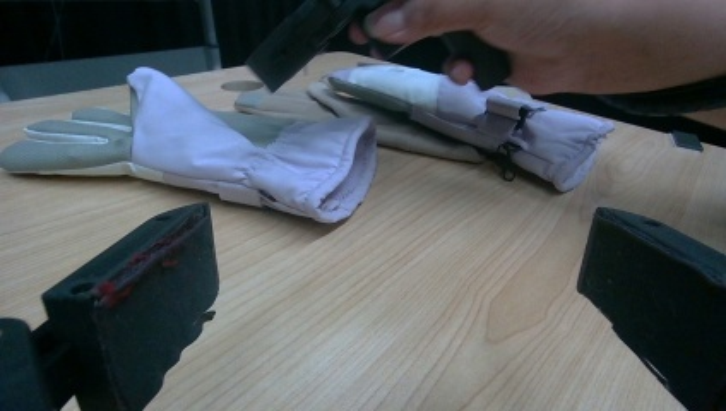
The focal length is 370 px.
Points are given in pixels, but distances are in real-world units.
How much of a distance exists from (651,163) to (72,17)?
102.1 centimetres

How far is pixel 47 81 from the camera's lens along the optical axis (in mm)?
767

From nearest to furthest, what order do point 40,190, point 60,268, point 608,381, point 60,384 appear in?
point 60,384 → point 608,381 → point 60,268 → point 40,190

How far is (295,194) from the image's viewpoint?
19.8 cm

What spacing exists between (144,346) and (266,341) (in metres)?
0.092

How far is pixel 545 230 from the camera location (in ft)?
0.745

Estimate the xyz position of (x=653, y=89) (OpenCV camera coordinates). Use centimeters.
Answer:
(15.6, -6.2, 19.7)

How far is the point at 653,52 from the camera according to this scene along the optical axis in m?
0.178

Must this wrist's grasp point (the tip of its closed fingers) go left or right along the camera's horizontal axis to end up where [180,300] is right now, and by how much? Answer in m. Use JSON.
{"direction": "left", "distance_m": 0.047}

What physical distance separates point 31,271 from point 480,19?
0.252 m

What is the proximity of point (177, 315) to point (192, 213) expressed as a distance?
2.2 cm

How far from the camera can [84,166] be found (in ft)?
0.782

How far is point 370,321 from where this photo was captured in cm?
16.2

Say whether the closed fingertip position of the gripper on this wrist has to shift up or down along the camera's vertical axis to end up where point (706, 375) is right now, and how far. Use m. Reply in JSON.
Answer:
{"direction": "down", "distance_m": 0.021}

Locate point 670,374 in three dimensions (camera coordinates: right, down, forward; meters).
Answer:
(0.056, 0.030, 0.066)

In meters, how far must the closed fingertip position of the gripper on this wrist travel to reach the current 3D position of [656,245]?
0.063

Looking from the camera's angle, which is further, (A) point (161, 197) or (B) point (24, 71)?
(B) point (24, 71)

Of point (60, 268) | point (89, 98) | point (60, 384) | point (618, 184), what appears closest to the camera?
point (60, 384)

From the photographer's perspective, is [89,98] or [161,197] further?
[89,98]

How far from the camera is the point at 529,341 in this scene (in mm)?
157

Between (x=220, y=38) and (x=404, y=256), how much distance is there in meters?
0.915

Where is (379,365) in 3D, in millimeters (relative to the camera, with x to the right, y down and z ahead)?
(7, 63, 144)

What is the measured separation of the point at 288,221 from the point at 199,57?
2.882ft

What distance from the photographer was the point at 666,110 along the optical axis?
0.205m

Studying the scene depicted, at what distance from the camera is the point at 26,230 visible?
201 millimetres

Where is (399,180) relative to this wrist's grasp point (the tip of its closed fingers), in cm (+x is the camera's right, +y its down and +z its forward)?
(1.7, -2.4, 15.7)

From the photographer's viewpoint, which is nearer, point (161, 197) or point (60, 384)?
point (60, 384)
